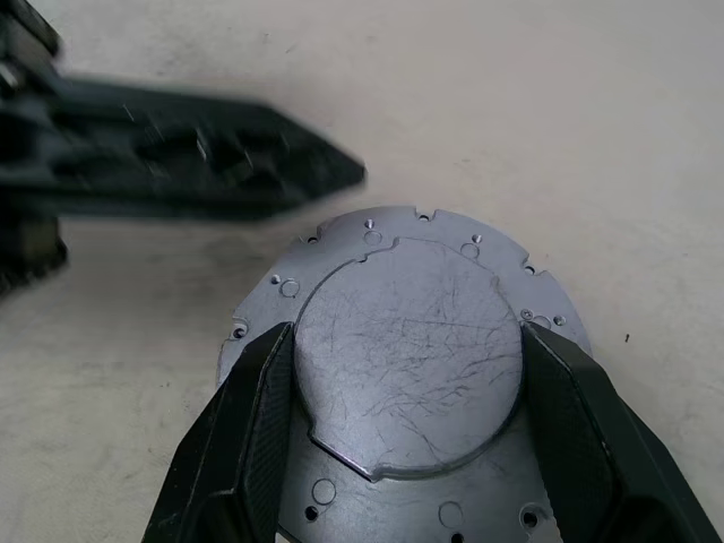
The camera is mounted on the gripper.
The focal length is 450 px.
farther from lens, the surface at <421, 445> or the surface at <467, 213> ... The surface at <467, 213>
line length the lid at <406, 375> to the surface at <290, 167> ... 57 mm
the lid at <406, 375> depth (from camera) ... 94 mm
